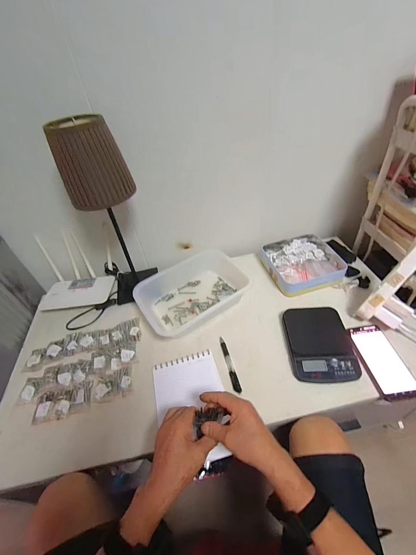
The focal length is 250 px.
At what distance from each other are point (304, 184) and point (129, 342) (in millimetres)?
684

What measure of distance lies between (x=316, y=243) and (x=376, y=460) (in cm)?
71.0

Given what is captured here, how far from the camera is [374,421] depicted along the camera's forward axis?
2.689ft

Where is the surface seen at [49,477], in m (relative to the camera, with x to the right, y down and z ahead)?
(-0.286, 0.363, 0.454)

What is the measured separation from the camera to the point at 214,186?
2.528 feet

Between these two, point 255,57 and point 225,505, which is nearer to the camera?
point 255,57

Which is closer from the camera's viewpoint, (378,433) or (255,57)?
(255,57)

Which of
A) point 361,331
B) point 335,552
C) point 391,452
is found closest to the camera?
point 335,552

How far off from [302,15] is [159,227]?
0.602 meters

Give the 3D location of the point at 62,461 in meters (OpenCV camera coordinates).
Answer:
(-0.276, 0.349, 0.476)

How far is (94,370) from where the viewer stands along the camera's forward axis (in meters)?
0.570

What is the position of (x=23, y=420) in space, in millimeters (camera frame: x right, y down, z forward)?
(-379, 294, 515)

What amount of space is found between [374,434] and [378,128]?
0.921 meters

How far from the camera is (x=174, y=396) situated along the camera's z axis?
0.531 metres

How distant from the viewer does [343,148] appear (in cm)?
71.6

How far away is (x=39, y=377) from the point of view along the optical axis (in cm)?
56.5

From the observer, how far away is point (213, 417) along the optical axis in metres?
0.410

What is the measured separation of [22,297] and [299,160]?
2.889 ft

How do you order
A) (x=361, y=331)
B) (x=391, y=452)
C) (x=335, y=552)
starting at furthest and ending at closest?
1. (x=391, y=452)
2. (x=361, y=331)
3. (x=335, y=552)

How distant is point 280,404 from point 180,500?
1.597 ft

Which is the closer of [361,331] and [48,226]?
[361,331]

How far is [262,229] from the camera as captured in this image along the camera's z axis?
832mm

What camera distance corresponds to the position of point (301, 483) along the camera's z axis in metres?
0.336
